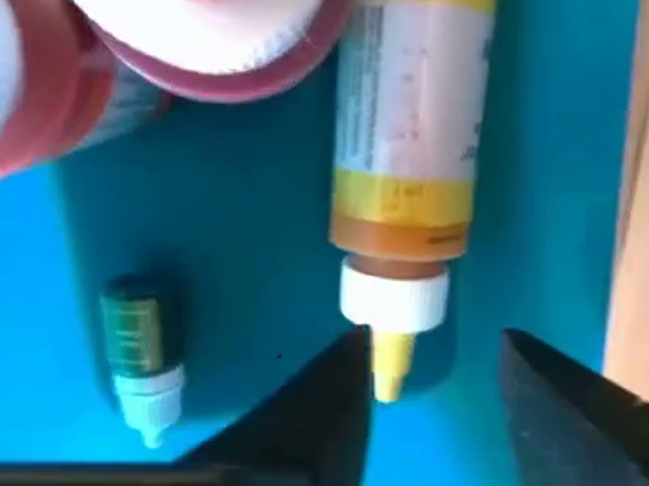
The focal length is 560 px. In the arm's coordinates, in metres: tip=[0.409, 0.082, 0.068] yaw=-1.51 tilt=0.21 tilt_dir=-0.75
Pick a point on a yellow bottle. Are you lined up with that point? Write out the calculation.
Yellow bottle: pixel (404, 126)
Spot straight below the gripper: (428, 329)
Offset right in the picture ~ -0.007 m
Offset up in the picture ~ 0.045 m
Picture right, in the arm's axes = (cos(yaw), sin(yaw)) = (cos(-1.51), sin(-1.51)) = (0.061, -0.998)
Picture up, in the arm's axes = (-sin(yaw), cos(yaw)) = (0.998, 0.061)
Move = offset right * picture right + offset up * picture up = -0.007 * (0.061, -0.998) + 0.045 * (0.998, 0.061) = (0.044, 0.010) m
Goal = tip + move = (0.409, 0.082) + (0.044, 0.010) = (0.453, 0.092) m
Length of the move = sqrt(0.044**2 + 0.010**2) = 0.045 m
Lined up (within 0.02 m)? 0.045 >= 0.02, so no
